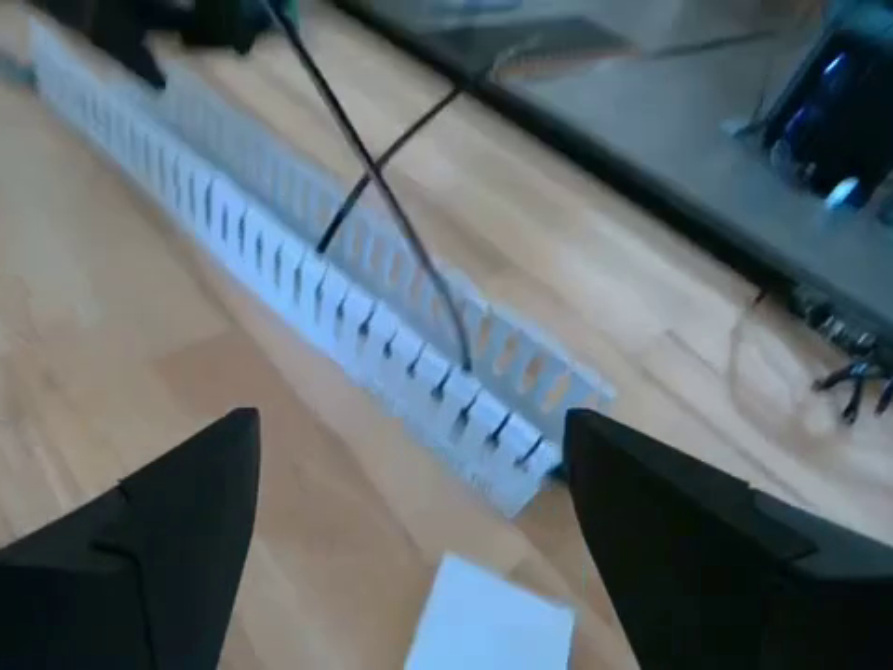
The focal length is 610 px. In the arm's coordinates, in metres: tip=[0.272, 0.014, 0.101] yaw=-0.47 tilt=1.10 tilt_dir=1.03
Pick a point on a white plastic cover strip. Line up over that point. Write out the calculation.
White plastic cover strip: pixel (170, 146)
Going straight down, the gripper lands at: (343, 644)
Error right in the picture ≈ -0.106 m
Error up in the picture ≈ 0.237 m
Picture right, in the arm's axes = (cos(yaw), sin(yaw)) = (cos(-0.47), sin(-0.47)) = (0.892, -0.453)
Picture up, in the arm's axes = (-sin(yaw), cos(yaw)) = (0.453, 0.892)
Move = error right * picture right + error up * picture up = -0.106 * (0.892, -0.453) + 0.237 * (0.453, 0.892) = (0.013, 0.259) m
Target = tip + move = (0.272, 0.014) + (0.013, 0.259) = (0.285, 0.273) m
Length of the move = sqrt(0.013^2 + 0.259^2) = 0.259 m
Lined up to begin with (within 0.02 m)? 0.259 >= 0.02, so no
